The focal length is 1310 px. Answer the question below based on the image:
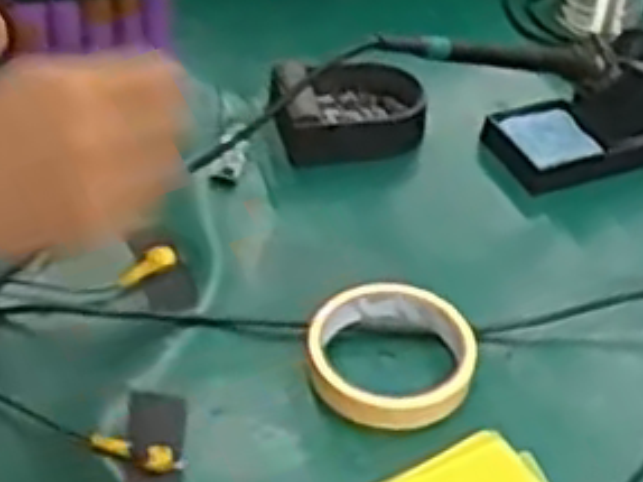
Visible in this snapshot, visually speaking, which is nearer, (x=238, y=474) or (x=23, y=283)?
(x=238, y=474)

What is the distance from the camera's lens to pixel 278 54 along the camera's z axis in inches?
36.16

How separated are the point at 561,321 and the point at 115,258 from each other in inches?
10.04

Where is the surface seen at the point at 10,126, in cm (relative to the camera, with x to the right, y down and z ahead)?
(-12.9, -4.7, 54.3)

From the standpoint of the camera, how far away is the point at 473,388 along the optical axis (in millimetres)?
688

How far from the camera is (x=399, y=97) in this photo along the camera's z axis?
2.894 feet

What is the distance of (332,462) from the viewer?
0.653m

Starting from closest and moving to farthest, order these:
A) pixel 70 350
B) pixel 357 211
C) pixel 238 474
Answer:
pixel 238 474 → pixel 70 350 → pixel 357 211

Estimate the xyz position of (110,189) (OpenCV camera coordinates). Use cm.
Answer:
(-9.1, -2.2, 56.6)

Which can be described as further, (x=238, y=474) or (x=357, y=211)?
(x=357, y=211)

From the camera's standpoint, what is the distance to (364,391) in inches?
26.54

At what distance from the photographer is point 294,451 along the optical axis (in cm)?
65.5

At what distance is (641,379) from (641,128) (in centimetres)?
20.5

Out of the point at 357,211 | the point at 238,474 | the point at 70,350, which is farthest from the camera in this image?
the point at 357,211

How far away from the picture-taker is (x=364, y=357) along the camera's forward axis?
70.9 centimetres

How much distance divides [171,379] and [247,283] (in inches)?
3.33

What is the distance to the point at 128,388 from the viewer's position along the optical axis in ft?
2.234

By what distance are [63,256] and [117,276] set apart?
0.105ft

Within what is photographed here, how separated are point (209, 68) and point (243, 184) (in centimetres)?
9.5

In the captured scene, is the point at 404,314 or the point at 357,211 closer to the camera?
the point at 404,314

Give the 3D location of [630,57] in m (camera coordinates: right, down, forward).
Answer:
(0.206, -0.122, 0.870)

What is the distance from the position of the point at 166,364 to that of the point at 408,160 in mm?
254

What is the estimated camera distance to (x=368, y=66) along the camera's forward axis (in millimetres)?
867
